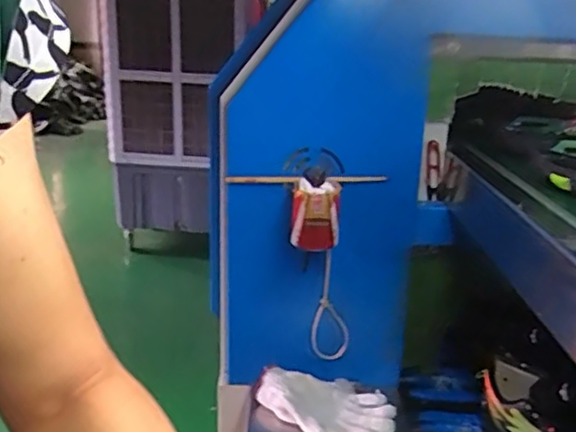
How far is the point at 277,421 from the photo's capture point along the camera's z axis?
2.936ft

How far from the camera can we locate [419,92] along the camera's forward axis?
2.898 ft

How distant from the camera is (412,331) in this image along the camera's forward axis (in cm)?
100.0

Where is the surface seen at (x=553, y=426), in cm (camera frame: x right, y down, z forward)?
(36.1, 28.5, 82.2)

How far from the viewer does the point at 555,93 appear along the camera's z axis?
2.902 feet

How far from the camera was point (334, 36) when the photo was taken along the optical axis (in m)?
0.928

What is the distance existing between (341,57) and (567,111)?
1.465ft

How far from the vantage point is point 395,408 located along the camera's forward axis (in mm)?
897

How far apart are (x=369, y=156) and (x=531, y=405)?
1.424 feet

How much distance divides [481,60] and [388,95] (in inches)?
5.56

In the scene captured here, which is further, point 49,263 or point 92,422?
point 92,422

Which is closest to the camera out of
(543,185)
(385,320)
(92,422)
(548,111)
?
(92,422)

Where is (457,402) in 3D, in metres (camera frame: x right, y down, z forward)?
(0.280, 0.308, 1.005)

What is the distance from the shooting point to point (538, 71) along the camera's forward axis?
34.71 inches

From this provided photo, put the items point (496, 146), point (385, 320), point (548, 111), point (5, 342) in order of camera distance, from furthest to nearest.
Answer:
point (548, 111) > point (385, 320) > point (496, 146) > point (5, 342)

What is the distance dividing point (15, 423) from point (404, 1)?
26.92 inches

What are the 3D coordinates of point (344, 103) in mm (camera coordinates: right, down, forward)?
(91, -180, 980)

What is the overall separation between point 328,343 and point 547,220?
467 mm

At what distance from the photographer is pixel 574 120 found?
1.082 m

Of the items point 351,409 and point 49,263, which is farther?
point 351,409

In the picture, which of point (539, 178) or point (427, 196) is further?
point (427, 196)

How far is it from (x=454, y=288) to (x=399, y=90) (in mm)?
323

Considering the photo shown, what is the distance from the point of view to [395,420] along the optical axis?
87.7 centimetres
